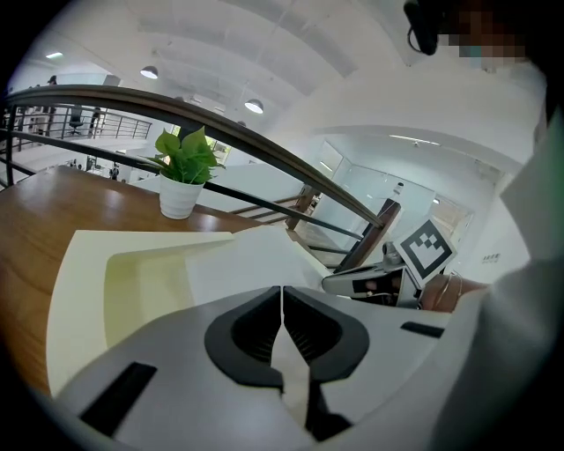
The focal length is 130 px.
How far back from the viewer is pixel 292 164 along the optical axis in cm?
50.3

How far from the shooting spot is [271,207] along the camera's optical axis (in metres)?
0.598

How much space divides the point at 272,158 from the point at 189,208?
1.109 ft

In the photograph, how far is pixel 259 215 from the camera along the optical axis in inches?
87.72

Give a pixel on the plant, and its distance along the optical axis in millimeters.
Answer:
[182,175], 254 millimeters

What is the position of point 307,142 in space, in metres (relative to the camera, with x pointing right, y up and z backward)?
(0.642, 1.959, -2.887)

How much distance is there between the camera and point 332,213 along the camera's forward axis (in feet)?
11.593

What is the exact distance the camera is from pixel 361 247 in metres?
1.221

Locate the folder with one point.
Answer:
[79, 283]

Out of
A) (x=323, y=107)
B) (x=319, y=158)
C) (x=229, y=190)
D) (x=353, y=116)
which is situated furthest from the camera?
(x=319, y=158)

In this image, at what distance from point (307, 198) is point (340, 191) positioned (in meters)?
1.680

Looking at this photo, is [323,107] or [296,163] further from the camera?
[323,107]

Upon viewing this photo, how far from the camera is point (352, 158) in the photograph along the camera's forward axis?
3.556 m

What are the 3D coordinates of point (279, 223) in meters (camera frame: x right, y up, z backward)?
(-0.029, 0.001, -2.515)

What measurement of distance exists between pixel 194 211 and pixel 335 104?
3.217 metres

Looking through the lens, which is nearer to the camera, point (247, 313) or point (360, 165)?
point (247, 313)

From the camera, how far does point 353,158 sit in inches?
137.67

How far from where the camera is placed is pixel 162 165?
214 mm

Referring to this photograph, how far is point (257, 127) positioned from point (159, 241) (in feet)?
20.084
